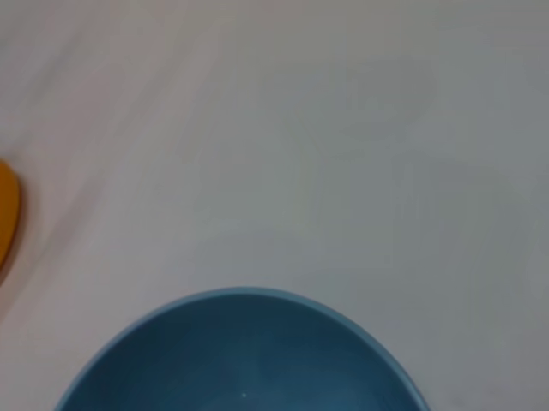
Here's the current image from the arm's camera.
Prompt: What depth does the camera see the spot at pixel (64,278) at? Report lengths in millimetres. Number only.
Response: 308

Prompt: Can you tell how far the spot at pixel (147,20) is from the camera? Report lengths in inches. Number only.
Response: 16.4

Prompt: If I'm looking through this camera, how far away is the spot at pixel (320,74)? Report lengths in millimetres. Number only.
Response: 340

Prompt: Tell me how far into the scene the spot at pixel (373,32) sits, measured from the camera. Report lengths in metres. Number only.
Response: 0.347

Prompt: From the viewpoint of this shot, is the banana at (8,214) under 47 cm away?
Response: Yep.

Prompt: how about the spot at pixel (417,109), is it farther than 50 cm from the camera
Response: Nope.

